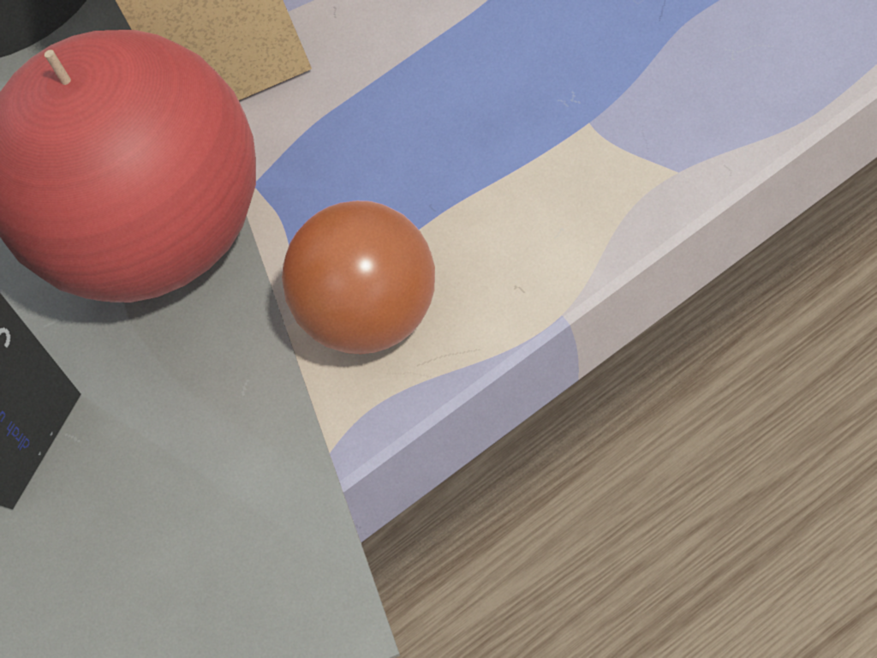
Question: If you stretched a string from point (18, 174) straight to the ball at pixel (358, 277), how long would it be?
Answer: Just about 3.6 in.

Question: Quick check: how far is point (10, 63) from point (152, 78)?
Answer: The distance is about 5.4 in.

Question: What's the z-distance of point (10, 63) from the camera?
Answer: It's about 20.4 in away.

Question: Work out how far the ball at pixel (358, 277) is from the camera's viewpoint.
Answer: Roughly 15.3 in from the viewpoint.

